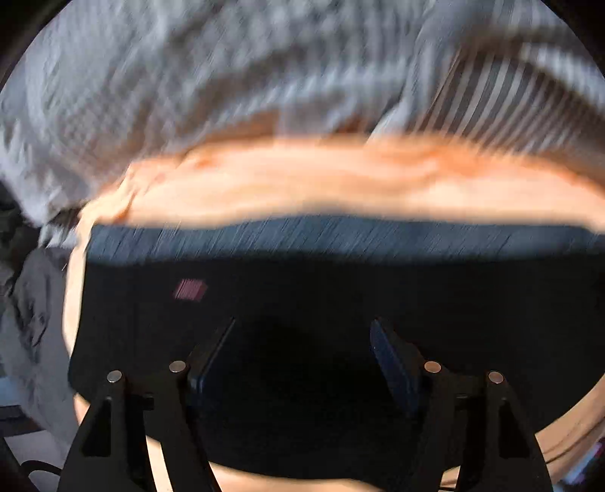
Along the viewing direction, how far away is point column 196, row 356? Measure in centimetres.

about 7.9 cm

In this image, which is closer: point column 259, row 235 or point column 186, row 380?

point column 186, row 380

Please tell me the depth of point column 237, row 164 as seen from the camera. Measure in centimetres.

about 14.1 cm

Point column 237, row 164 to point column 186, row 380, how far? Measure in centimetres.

about 12.8 cm

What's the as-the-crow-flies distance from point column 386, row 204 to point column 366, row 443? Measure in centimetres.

about 15.6 cm

